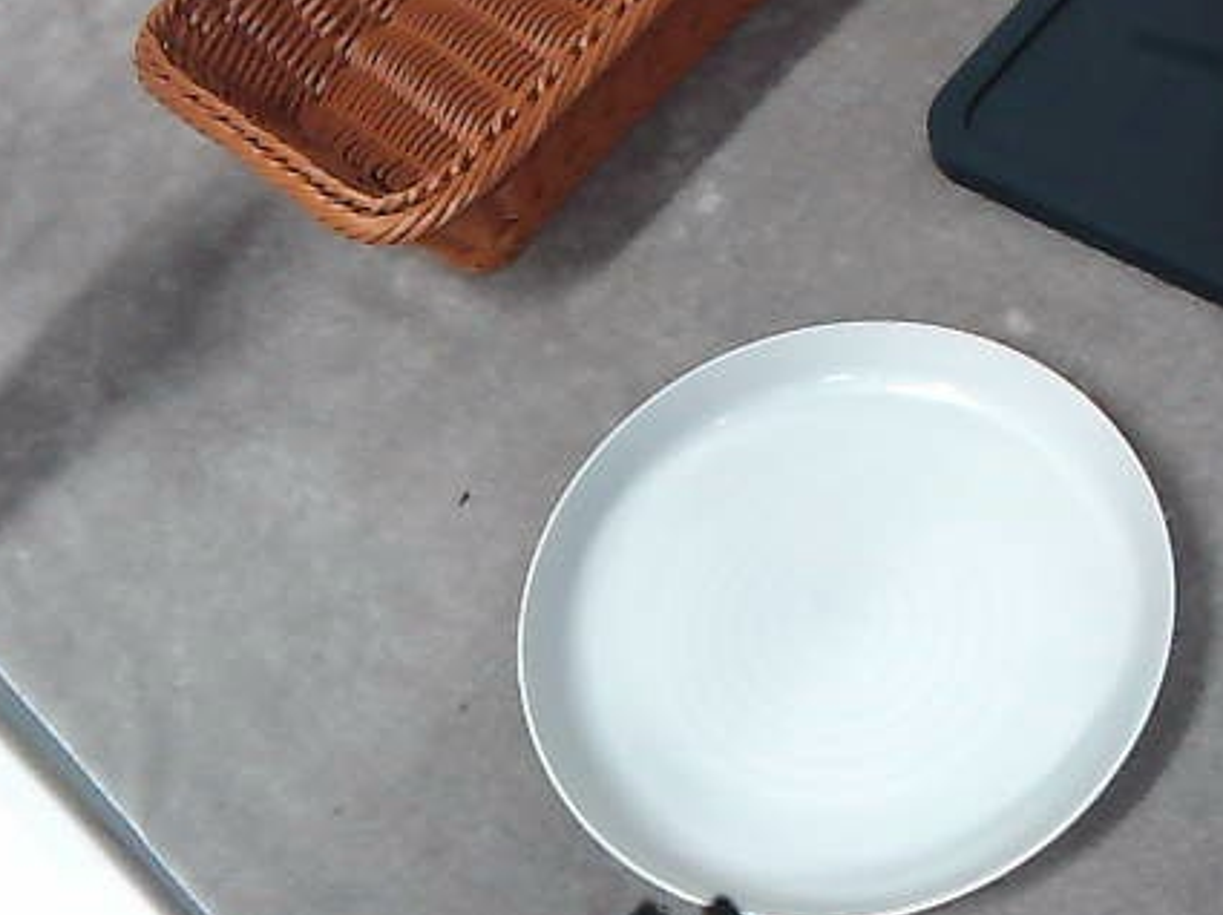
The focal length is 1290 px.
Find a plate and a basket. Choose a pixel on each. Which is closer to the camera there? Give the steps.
Plate: at (844, 637), depth ≈ 37.2 cm
Basket: at (430, 96), depth ≈ 51.7 cm
Depths: 37.2 < 51.7
Answer: plate
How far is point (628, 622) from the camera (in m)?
0.394
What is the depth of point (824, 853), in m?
0.347
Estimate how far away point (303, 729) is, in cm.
41.9
